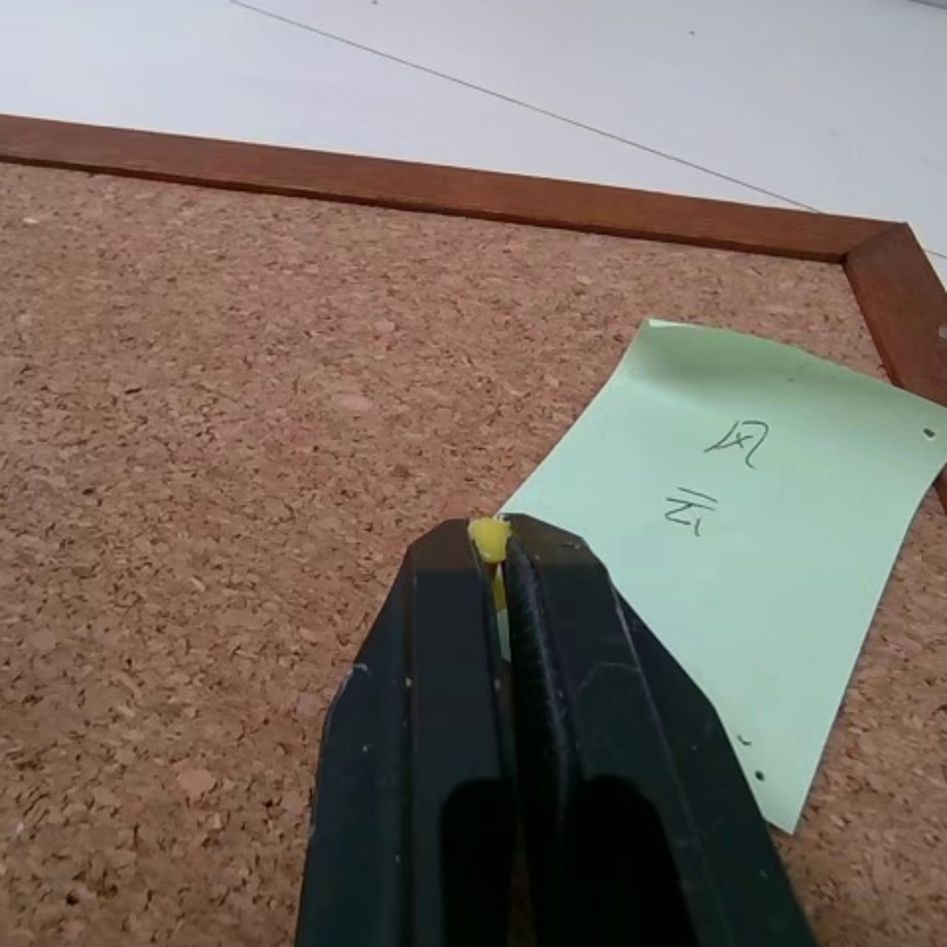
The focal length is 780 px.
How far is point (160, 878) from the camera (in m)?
0.079
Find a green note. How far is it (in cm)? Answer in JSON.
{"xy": [744, 478], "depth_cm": 12.1}
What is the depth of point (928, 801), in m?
0.089
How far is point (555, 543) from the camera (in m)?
0.090
